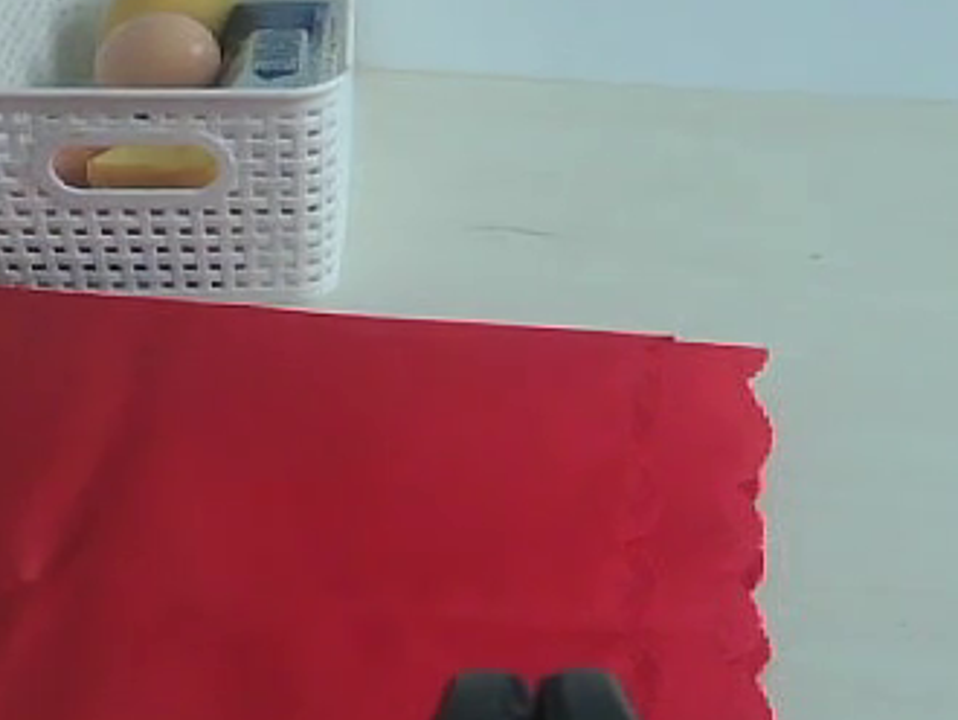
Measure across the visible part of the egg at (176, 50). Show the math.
True size ≈ 4.9 cm
Opposite edges: (100, 50), (219, 50)
Size in the image = 219 - 100 = 119 px
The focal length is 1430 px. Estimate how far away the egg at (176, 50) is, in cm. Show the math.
Distance = focal length * true size / size in the image = 1430 * 4.9 / 119 = 58.9 cm
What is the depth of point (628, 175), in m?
0.609
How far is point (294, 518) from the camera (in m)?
0.428
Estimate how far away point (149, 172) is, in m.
0.492
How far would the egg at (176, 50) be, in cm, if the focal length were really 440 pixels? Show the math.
Distance = focal length * true size / size in the image = 440 * 4.9 / 119 = 18.1 cm
